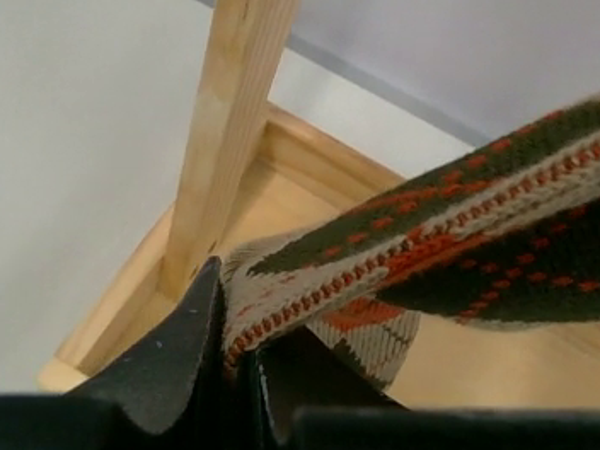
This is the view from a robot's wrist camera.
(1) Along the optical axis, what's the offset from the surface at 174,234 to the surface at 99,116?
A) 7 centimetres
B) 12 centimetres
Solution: B
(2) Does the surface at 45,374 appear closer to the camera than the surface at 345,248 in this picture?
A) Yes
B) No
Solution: B
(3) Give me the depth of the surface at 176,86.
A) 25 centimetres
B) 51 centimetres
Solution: B
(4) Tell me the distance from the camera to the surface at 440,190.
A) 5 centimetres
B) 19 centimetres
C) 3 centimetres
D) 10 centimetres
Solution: D
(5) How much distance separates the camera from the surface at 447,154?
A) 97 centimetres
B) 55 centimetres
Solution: B
